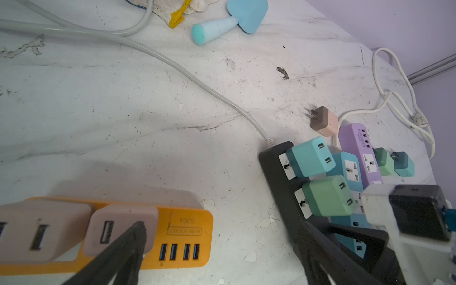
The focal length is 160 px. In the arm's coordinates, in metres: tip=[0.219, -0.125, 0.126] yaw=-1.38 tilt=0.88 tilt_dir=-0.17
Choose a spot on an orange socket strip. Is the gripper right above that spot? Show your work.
Orange socket strip: at (184, 227)
Going straight down, the gripper lands at: (192, 220)
Error right in the image ≈ -0.007 m
Error up in the image ≈ -0.006 m
Image right, in the arm's axes = (cos(yaw), sin(yaw)) = (cos(-1.38), sin(-1.38)) = (0.190, -0.982)
Image up, in the arm's axes = (-sin(yaw), cos(yaw)) = (0.982, 0.190)
Move = error right × image right + error up × image up = -0.007 × (0.190, -0.982) + (-0.006) × (0.982, 0.190) = (-0.007, 0.006) m
Goal = tip + move = (0.219, -0.125) + (-0.007, 0.006) = (0.212, -0.119) m
Length of the move = √((-0.007)² + 0.006²) = 0.009 m
Lined up (within 0.02 m)? 0.009 < 0.02, so yes
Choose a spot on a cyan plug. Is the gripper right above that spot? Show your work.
Cyan plug: at (309, 156)
Going straight down, the gripper lands at: (192, 220)
Error right in the image ≈ 0.133 m
Error up in the image ≈ 0.064 m
Image right, in the arm's axes = (cos(yaw), sin(yaw)) = (cos(-1.38), sin(-1.38)) = (0.190, -0.982)
Image up, in the arm's axes = (-sin(yaw), cos(yaw)) = (0.982, 0.190)
Move = error right × image right + error up × image up = 0.133 × (0.190, -0.982) + 0.064 × (0.982, 0.190) = (0.088, -0.118) m
Goal = tip + move = (0.219, -0.125) + (0.088, -0.118) = (0.307, -0.243) m
Length of the move = √(0.088² + (-0.118)²) = 0.147 m
Lined up (within 0.02 m)? 0.147 ≥ 0.02, so no
